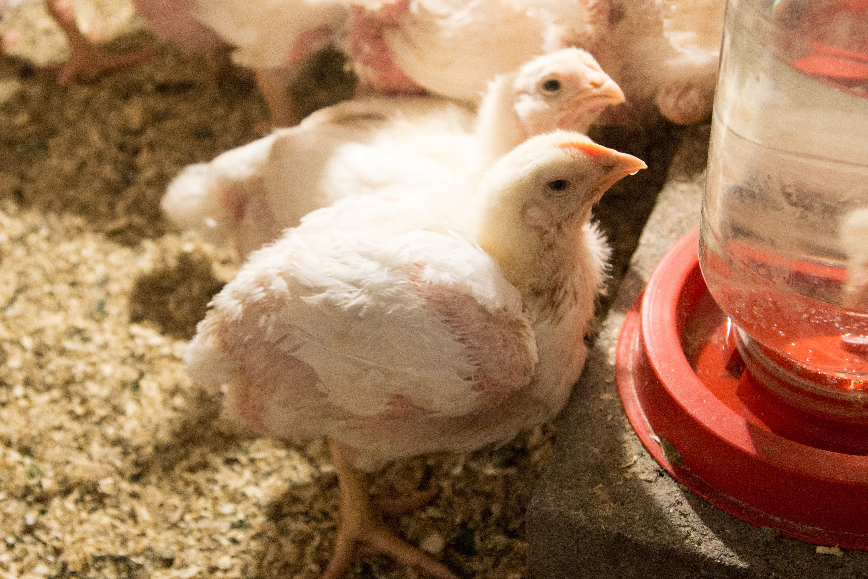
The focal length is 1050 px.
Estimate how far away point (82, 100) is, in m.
0.707
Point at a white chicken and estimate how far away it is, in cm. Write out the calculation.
Location: (377, 146)
Edges: (166, 212), (610, 80)
Size in pixels = √((610 − 166)² + (212 − 80)²) = 463 px
Physical size ≈ 22.0 cm
Distance = focal length × physical size / size in pixels = 1050 × 22.0 / 463 = 49.9 cm
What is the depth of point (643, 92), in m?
0.535
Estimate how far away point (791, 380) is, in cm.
38.6
